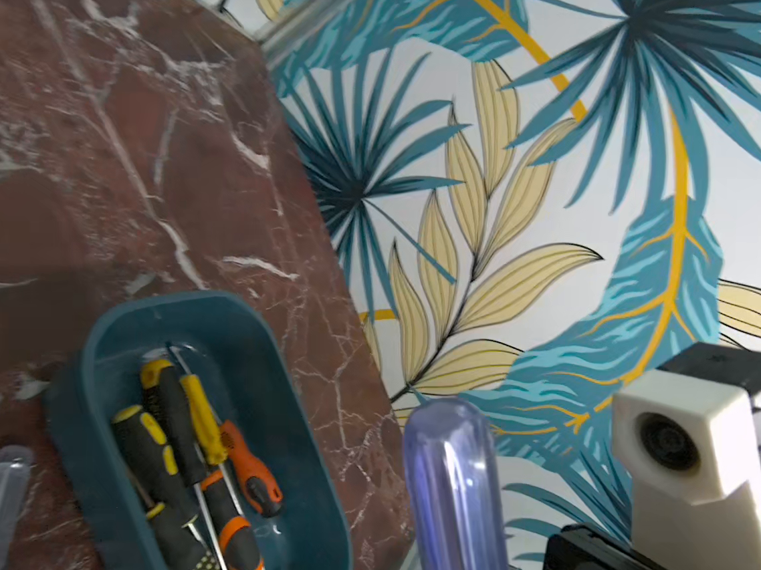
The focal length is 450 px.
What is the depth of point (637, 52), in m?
0.549
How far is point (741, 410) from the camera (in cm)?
12.7
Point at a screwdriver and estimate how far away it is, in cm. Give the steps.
Pixel: (259, 484)
Opposite edges: (224, 422), (275, 516)
Size in the image = √((275 − 224)² + (516 − 422)²) = 107 px
Physical size ≈ 8.4 cm
Distance = focal length × physical size ÷ size in the image = 450 × 8.4 ÷ 107 = 35.3 cm
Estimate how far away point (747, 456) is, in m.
0.129
